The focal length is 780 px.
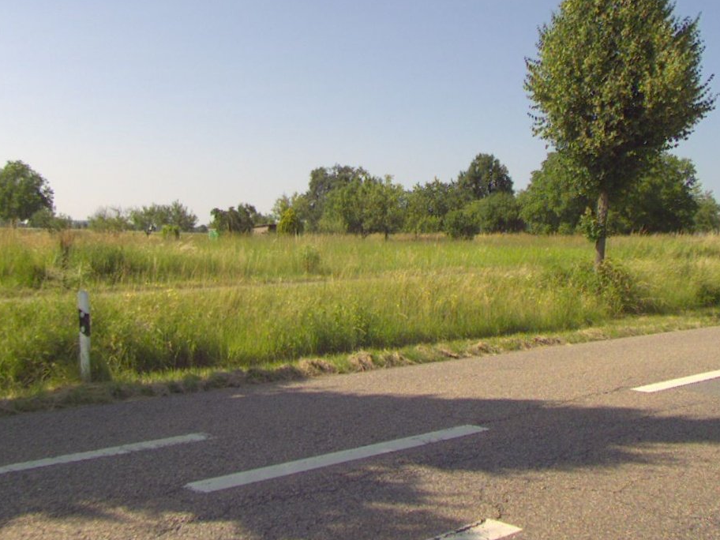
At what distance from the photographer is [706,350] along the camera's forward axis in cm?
1306

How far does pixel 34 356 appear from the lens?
965 cm

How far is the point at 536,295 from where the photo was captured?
18.7m

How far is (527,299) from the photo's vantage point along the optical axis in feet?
59.2

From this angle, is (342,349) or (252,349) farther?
(342,349)

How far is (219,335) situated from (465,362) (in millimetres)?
3604

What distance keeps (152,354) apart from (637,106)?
1459 centimetres

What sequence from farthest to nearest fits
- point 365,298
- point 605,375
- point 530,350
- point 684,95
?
point 684,95, point 365,298, point 530,350, point 605,375

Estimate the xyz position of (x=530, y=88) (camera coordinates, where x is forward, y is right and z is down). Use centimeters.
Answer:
(2026, 432, -447)

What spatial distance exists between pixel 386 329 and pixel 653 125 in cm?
978

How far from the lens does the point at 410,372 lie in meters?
10.3

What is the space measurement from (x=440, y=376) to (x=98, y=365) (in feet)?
13.7

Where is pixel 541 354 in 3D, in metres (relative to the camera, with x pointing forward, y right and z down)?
(12.45, 2.78, 1.25)

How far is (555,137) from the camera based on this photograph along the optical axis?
2051 cm

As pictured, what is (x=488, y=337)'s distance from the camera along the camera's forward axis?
544 inches

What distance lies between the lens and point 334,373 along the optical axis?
1018 centimetres

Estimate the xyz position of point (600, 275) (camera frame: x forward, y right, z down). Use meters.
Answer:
(20.33, 6.01, 0.11)

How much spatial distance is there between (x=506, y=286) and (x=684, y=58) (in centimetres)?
646

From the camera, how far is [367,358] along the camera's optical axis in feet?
35.3

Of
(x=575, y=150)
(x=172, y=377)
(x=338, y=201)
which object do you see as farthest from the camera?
(x=338, y=201)

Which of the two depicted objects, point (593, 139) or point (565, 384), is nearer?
point (565, 384)

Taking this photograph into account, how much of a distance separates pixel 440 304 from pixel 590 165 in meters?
7.26

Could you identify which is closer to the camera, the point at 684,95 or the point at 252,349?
the point at 252,349
